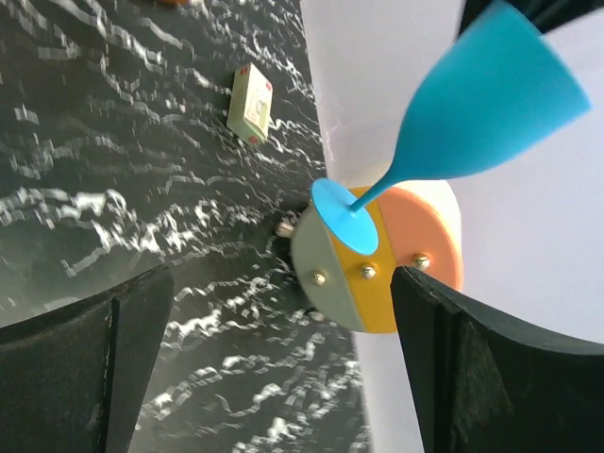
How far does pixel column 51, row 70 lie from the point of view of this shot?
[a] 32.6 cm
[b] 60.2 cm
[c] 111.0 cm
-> [a]
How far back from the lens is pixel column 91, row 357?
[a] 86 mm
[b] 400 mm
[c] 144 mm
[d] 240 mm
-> [a]
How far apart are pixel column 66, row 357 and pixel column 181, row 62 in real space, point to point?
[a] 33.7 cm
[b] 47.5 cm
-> [b]
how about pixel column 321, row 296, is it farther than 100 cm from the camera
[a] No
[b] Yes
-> [a]
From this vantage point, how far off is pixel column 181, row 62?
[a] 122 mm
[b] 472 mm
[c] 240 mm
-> [b]
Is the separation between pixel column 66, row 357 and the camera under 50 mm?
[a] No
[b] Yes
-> [a]
